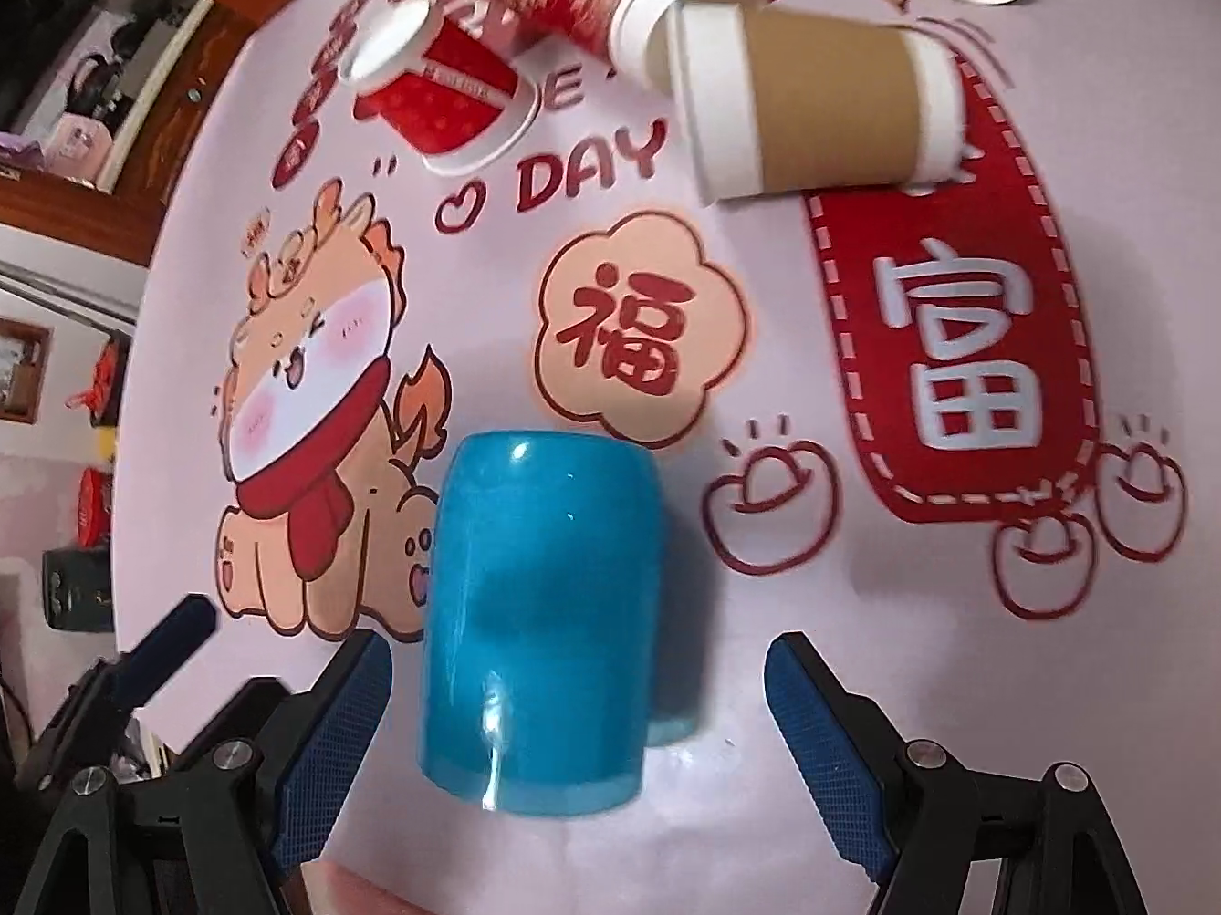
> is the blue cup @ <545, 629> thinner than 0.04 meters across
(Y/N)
N.
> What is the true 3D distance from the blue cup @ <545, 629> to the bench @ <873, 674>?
0.101 meters.
